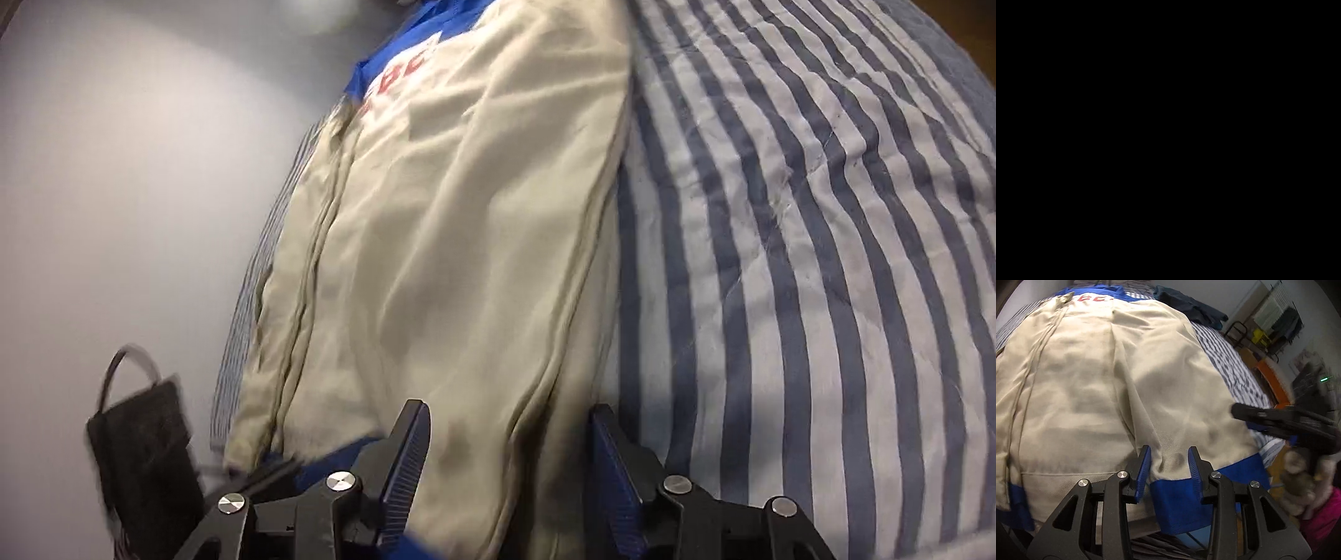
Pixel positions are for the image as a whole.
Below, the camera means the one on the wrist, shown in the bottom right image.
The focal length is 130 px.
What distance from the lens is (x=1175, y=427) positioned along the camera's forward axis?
0.482 ft

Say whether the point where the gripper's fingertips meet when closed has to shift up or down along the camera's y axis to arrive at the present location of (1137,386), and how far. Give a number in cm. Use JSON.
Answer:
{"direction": "up", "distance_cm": 6.9}

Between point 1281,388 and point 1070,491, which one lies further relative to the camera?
point 1281,388

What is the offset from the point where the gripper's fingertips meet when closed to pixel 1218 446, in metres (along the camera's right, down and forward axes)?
(0.065, 0.004, 0.032)

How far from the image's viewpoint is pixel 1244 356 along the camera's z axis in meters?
1.456

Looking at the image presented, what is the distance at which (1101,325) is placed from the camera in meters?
0.186

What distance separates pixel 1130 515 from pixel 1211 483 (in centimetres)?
7.7

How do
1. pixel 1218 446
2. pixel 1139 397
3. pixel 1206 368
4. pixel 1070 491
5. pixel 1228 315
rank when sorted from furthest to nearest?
pixel 1228 315 → pixel 1206 368 → pixel 1218 446 → pixel 1139 397 → pixel 1070 491

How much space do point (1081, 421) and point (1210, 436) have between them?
0.493 feet

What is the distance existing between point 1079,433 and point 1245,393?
0.311m

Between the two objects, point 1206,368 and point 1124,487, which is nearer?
point 1124,487

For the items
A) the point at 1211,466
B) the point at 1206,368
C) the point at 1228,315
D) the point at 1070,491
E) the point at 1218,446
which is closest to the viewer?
the point at 1070,491

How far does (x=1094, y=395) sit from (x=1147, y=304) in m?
0.333

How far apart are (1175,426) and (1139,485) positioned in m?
0.086

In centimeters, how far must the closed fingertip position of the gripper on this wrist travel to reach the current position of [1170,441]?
1.1

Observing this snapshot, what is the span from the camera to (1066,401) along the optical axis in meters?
0.112

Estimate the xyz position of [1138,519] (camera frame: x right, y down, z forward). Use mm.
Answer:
(-27, 91, 89)

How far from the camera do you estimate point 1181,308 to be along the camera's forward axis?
35.1 centimetres

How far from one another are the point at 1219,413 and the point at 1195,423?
5.2 centimetres

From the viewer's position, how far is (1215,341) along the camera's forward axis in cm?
35.4

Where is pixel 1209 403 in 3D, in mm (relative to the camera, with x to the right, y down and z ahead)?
(59, -18, 187)

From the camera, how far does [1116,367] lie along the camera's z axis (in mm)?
146

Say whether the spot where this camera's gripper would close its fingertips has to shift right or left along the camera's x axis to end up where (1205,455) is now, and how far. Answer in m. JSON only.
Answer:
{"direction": "right", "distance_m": 0.044}

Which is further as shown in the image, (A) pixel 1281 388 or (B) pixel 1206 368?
(A) pixel 1281 388

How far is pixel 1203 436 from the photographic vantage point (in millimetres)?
158

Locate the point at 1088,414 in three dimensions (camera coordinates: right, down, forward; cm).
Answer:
(-8.2, -0.2, 11.7)

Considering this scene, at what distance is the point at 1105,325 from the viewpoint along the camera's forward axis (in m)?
0.189
